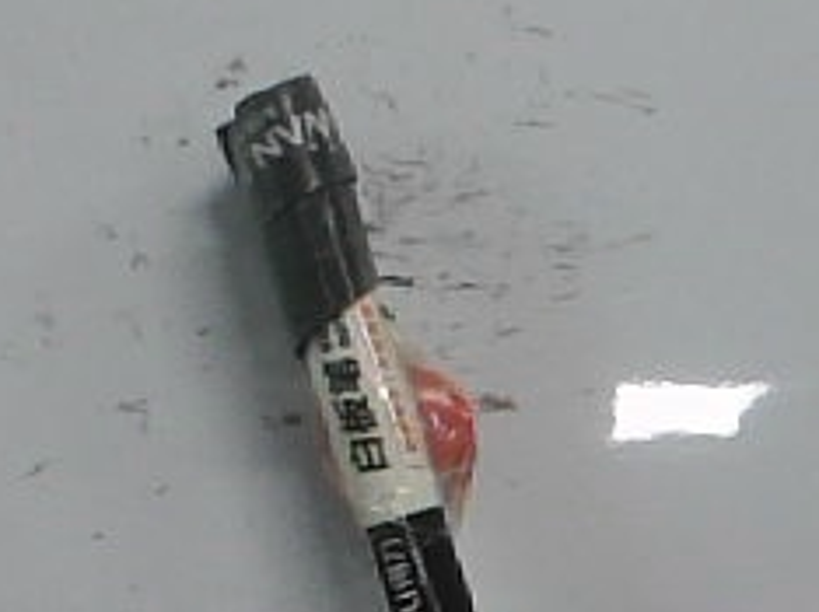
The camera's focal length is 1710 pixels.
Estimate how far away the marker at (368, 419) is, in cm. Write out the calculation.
Physical size ≈ 1.7 cm
Opposite edges: (326, 434), (415, 403)
Size in pixels = sqrt((415 - 326)^2 + (434 - 403)^2) = 94 px
Depth = focal length * physical size / size in pixels = 1710 * 1.7 / 94 = 30.9 cm
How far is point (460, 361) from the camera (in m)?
0.328
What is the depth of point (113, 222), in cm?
33.1
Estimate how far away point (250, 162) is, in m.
0.304
